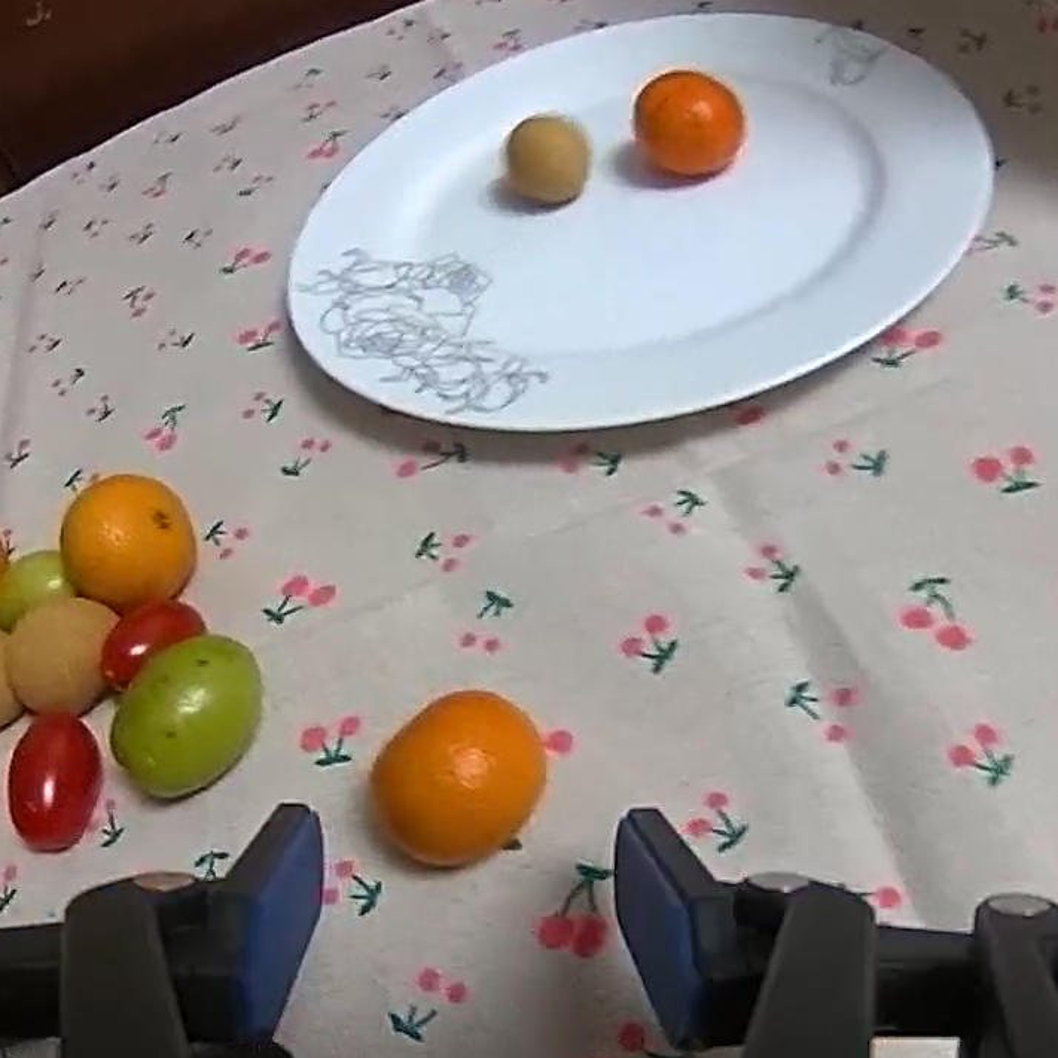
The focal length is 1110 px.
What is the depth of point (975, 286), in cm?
24.1
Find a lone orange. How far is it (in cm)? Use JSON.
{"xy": [456, 778], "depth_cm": 18.4}
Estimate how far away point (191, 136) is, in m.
0.440
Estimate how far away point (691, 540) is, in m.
0.226
